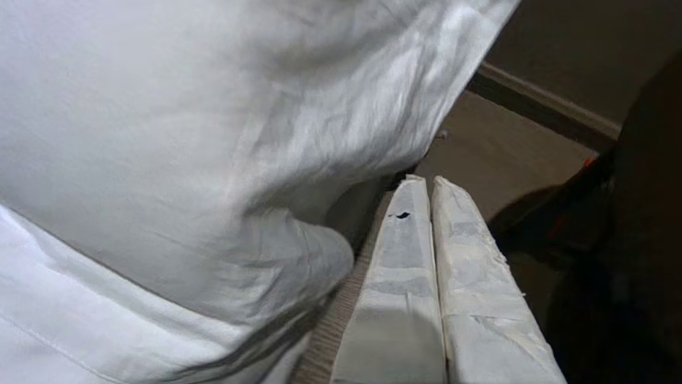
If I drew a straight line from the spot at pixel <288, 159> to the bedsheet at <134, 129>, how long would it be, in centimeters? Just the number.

5.2

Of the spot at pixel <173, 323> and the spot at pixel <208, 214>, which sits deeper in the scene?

spot at pixel <173, 323>

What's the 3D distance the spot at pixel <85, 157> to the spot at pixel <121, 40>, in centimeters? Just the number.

3.9

